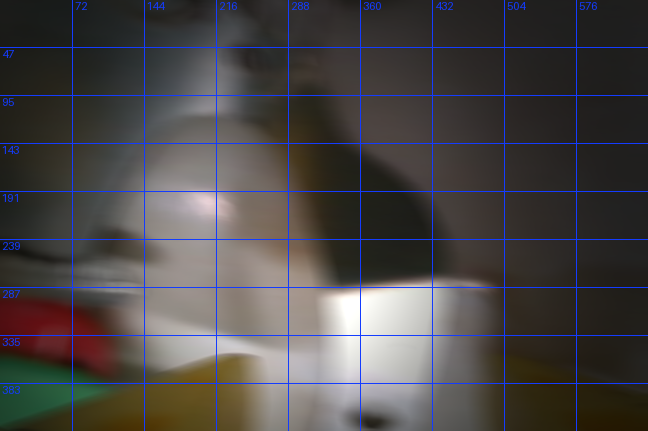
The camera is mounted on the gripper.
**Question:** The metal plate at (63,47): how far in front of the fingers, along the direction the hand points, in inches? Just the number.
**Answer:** 0.6

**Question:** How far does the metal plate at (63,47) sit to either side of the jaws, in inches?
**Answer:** left 2.0

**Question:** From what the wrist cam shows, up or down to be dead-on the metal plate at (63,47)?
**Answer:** up

